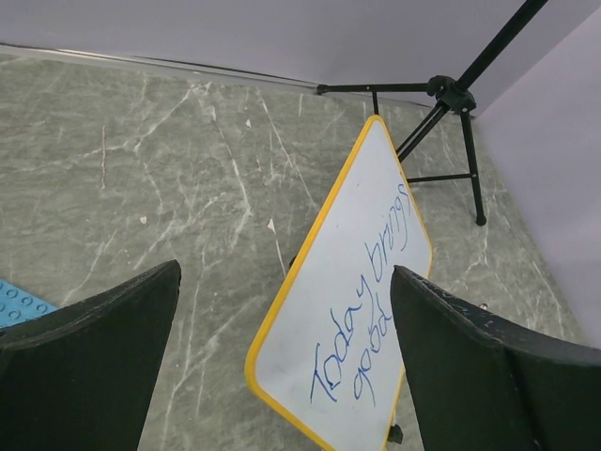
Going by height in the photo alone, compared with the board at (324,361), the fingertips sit higher.
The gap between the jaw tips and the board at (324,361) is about 22.4 centimeters.
